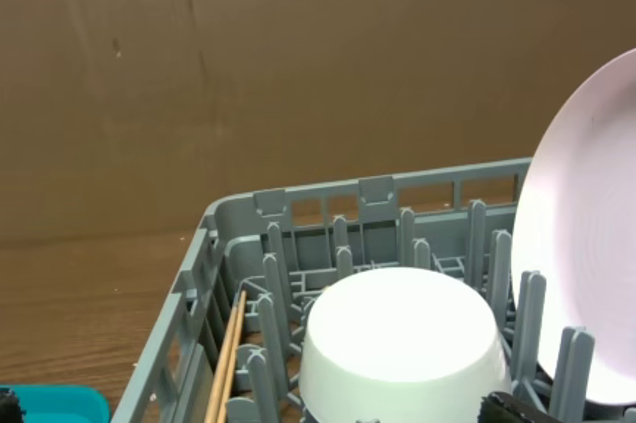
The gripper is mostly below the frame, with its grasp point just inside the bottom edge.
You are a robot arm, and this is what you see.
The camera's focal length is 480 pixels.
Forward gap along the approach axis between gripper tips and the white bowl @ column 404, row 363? About 11.1 cm, forward only.
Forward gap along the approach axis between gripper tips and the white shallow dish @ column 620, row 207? About 17.6 cm, forward only.
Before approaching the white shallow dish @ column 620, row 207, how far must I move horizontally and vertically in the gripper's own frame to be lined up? You'd move 20.5 cm right and 2.0 cm down.
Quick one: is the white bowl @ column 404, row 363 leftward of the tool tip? no
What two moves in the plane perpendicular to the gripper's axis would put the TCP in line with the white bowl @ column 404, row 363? The gripper should go 7.4 cm right and 7.5 cm down.
